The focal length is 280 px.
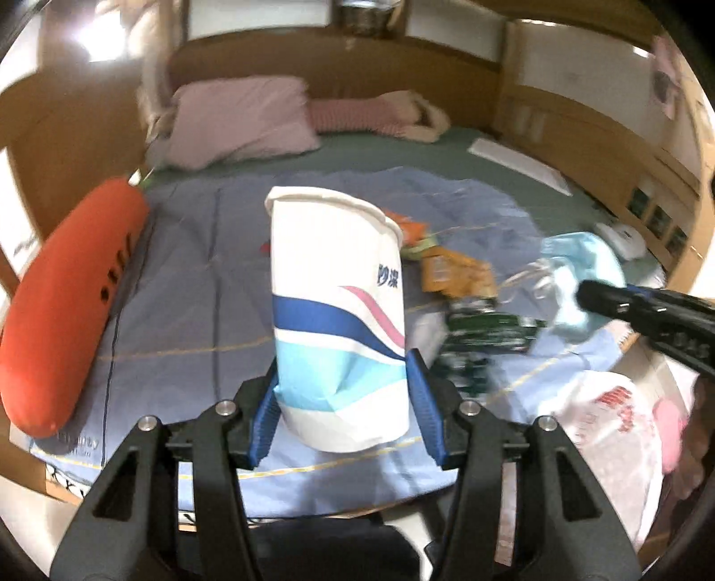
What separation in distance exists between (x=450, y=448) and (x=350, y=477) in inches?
8.30

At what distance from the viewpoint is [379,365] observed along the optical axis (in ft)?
0.328

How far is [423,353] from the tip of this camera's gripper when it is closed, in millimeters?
167

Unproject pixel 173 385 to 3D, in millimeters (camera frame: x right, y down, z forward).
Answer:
(-205, 115, 262)

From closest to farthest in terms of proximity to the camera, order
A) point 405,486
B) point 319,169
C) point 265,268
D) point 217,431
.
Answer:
1. point 217,431
2. point 405,486
3. point 265,268
4. point 319,169

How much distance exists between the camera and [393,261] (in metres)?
0.112

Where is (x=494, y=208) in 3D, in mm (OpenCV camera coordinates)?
(374, -201, 602)

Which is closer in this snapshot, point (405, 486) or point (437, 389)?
point (437, 389)

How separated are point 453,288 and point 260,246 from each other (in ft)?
1.027

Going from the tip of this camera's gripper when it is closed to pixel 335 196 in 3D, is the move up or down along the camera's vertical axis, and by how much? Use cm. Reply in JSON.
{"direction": "up", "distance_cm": 6.5}

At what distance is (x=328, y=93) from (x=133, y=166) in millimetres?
982

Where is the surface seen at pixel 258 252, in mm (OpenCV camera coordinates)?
(-146, -58, 434)

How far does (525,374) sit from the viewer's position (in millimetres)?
298

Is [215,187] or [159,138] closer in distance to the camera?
[215,187]

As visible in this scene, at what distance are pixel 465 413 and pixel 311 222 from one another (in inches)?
3.07

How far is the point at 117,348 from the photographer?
0.277m

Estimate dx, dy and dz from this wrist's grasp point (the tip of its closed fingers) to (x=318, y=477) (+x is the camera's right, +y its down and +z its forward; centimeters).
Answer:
(-2.7, 14.6, 8.5)

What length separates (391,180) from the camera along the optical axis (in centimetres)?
66.8

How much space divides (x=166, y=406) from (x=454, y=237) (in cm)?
54.0

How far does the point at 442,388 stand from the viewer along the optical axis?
88mm

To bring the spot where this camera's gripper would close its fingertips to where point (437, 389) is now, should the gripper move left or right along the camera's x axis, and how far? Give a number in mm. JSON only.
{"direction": "right", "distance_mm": 32}

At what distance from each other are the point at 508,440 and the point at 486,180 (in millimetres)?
907

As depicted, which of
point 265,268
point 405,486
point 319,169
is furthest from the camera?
point 319,169

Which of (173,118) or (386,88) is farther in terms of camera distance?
(386,88)

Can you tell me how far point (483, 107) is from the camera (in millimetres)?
1335

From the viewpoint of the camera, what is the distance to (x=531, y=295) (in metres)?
0.406

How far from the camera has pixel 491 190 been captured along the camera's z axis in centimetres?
67.9
